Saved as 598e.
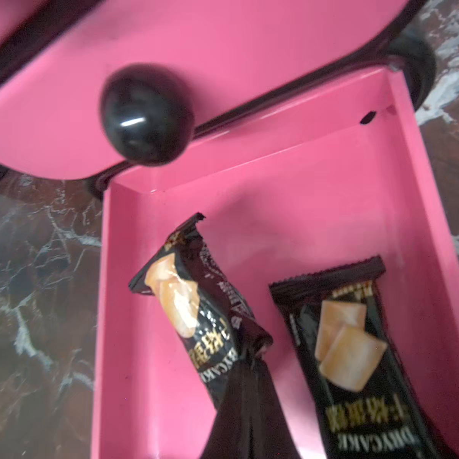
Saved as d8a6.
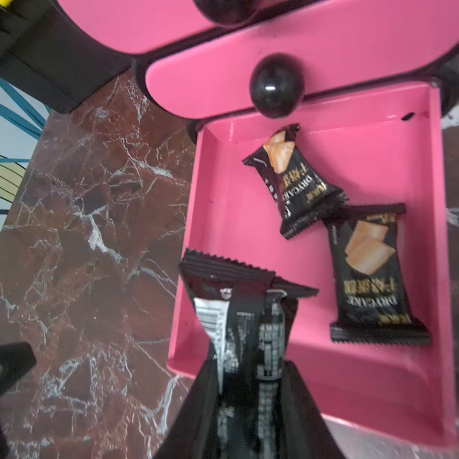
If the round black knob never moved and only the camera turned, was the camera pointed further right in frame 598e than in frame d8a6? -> yes
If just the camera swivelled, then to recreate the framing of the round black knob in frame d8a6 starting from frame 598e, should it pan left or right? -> left
